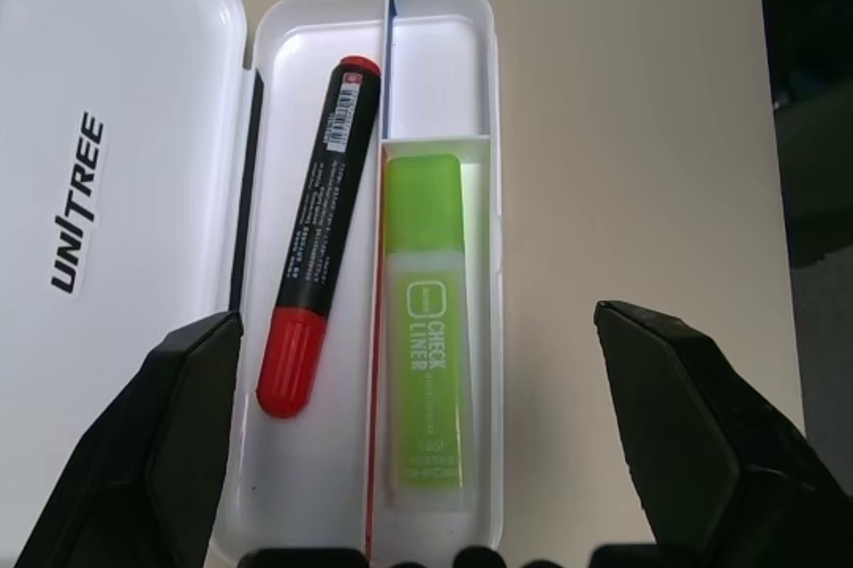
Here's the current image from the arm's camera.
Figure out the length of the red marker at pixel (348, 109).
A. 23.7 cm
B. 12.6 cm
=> B
